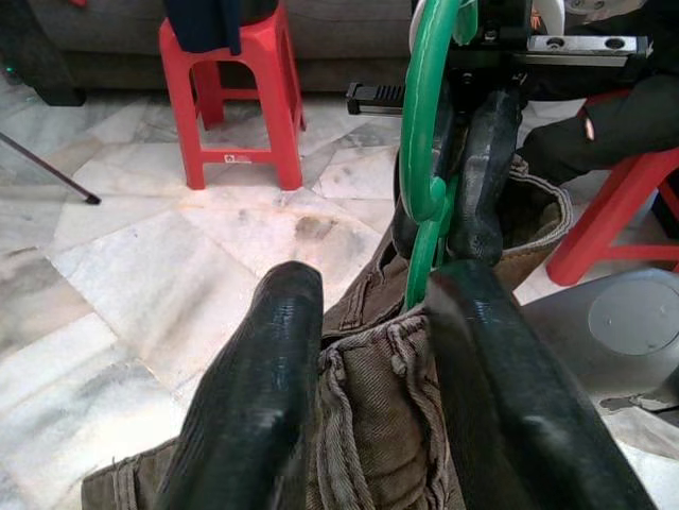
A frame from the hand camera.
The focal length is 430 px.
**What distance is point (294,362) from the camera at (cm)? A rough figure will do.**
6cm from the camera.

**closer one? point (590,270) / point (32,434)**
That's point (32,434).

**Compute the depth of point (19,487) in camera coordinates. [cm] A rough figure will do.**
76cm, roughly.

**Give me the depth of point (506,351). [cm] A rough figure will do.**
About 6cm.

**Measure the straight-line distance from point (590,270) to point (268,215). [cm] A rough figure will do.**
It's about 87cm.

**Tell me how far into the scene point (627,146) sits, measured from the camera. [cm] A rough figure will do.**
73cm from the camera.

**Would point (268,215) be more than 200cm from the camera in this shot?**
no

